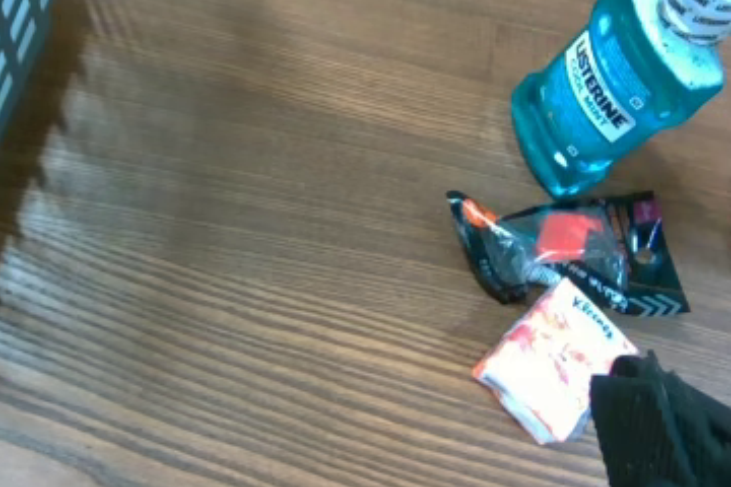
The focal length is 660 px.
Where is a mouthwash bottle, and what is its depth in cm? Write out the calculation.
Position in the image: (630, 80)
Edges: (593, 11), (694, 112)
Apparent size = sqrt((694 - 593)^2 + (112 - 11)^2) = 143 px
True size: about 6.7 cm
Depth = focal length * true size / apparent size = 660 * 6.7 / 143 = 30.9 cm
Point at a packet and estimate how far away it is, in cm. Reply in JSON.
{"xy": [589, 242], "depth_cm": 37.7}
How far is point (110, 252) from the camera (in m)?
0.379
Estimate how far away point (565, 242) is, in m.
0.373
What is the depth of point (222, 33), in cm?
44.2
